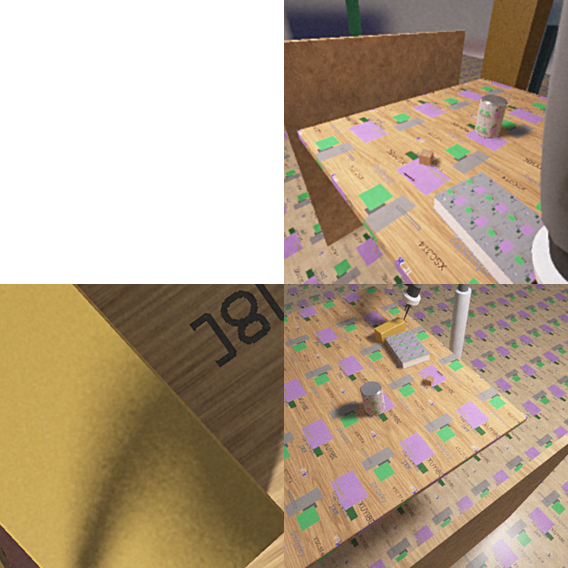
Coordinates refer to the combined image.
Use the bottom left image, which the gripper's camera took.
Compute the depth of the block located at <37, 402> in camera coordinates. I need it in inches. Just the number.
6.1
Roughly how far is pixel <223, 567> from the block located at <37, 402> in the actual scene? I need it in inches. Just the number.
2.4
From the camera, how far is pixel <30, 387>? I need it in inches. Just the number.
6.1
